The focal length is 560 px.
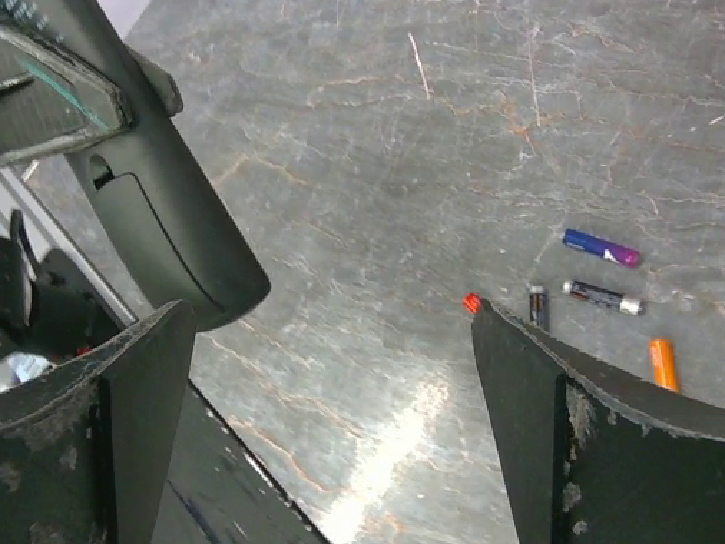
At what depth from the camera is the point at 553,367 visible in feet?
0.329

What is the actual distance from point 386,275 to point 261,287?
214 millimetres

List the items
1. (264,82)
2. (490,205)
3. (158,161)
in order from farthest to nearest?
(264,82) > (490,205) > (158,161)

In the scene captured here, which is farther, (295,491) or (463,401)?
(295,491)

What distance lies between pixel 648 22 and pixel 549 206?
144 millimetres

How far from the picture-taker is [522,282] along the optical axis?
1.181 ft

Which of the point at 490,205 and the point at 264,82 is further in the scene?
the point at 264,82

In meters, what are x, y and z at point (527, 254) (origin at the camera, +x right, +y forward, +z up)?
(0.106, 0.363, 0.012)

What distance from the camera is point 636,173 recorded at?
34.9cm

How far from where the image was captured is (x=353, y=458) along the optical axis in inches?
14.72

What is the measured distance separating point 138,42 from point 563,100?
0.476 meters

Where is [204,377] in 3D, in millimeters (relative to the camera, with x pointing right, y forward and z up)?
(-125, 441, -83)

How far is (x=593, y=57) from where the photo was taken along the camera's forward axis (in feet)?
1.252

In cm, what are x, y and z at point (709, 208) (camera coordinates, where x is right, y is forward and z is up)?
(20.0, 32.8, 3.7)

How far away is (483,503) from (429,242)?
0.551 feet

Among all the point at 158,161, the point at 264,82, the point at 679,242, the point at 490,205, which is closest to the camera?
the point at 158,161

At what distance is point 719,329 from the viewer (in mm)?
310

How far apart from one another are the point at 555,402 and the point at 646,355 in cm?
25.7

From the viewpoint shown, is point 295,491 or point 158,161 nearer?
point 158,161

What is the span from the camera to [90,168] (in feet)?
0.598

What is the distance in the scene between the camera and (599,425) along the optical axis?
0.082m

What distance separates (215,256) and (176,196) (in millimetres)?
23

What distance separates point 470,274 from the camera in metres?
0.375
